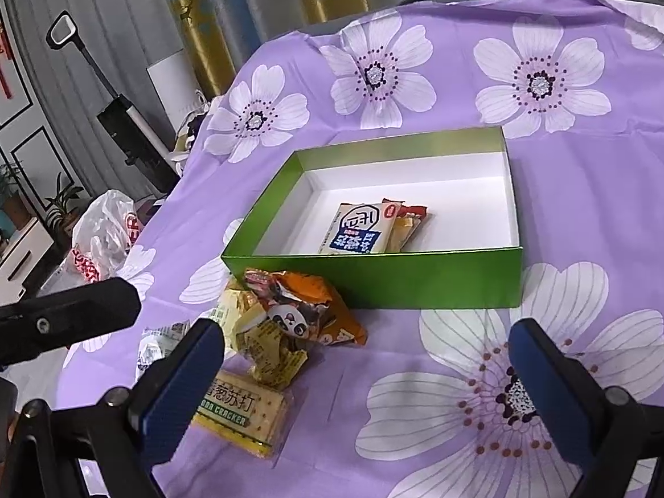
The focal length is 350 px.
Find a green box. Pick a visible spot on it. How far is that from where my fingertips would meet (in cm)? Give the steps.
Where the fingertips would meet: pixel (373, 319), depth ≈ 12.9 cm
Green box: pixel (464, 258), depth ≈ 24.3 cm
Forward = object depth - fingertip depth = 24.3 - 12.9 = 11.4 cm
Right of the fingertips ≈ 6.6 cm
Down from the fingertips ≈ -1.1 cm
Distance = √(forward² + right² + down²) = √(11.4² + 6.6² + (-1.1)²) = 13.2 cm
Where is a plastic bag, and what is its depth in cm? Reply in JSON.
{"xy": [107, 229], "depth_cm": 72.0}
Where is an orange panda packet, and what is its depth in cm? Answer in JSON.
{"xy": [306, 307], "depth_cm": 24.2}
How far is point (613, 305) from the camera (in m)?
0.235
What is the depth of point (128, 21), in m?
1.035
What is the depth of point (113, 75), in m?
1.226
